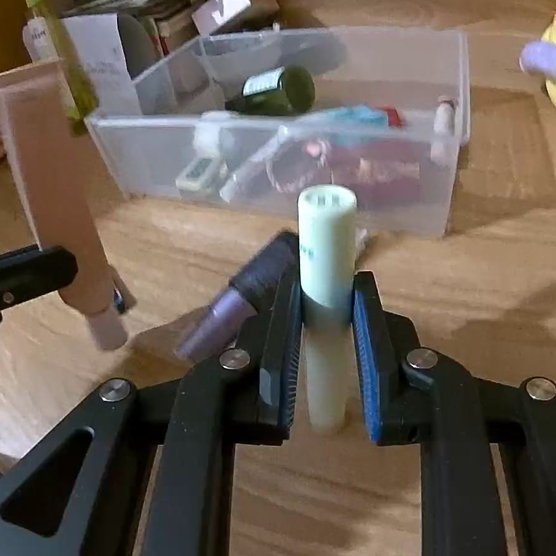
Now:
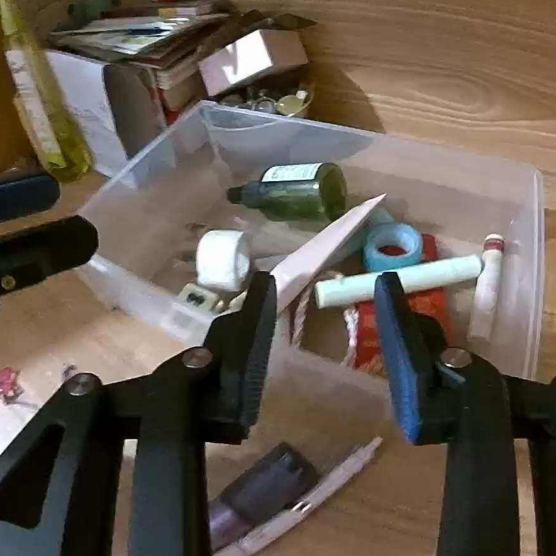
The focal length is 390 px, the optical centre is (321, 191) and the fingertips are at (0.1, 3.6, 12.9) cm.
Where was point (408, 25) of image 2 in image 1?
out of view
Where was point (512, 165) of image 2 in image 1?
[443, 33]
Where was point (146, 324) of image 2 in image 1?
[156, 198]
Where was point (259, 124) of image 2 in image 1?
[243, 48]
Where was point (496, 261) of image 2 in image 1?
[447, 111]
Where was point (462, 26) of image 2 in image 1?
out of view
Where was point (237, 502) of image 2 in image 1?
[244, 285]
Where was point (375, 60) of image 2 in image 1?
out of view
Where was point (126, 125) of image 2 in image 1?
[135, 66]
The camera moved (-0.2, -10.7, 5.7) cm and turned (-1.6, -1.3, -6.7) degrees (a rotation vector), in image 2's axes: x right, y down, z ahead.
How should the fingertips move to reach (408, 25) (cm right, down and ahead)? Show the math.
In image 1: out of view, so can't triangulate
Estimated depth ≈ 30.3 cm
Right of the camera ≈ 7.3 cm
Down from the camera ≈ -14.1 cm
From the fingertips = (right, down, depth) − fingertips = (7.3, -14.1, 30.3) − (0.1, 3.6, 12.9) = (7.2, -17.7, 17.4) cm
Between the fingers? no
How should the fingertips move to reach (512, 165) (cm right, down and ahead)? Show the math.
In image 1: (443, 33)
Lens distortion: too large to triangulate
Estimated depth ≈ 22.4 cm
Right of the camera ≈ 12.0 cm
Down from the camera ≈ -1.6 cm
From the fingertips = (right, down, depth) − fingertips = (12.0, -1.6, 22.4) − (0.1, 3.6, 12.9) = (11.9, -5.2, 9.5) cm
Between the fingers? no
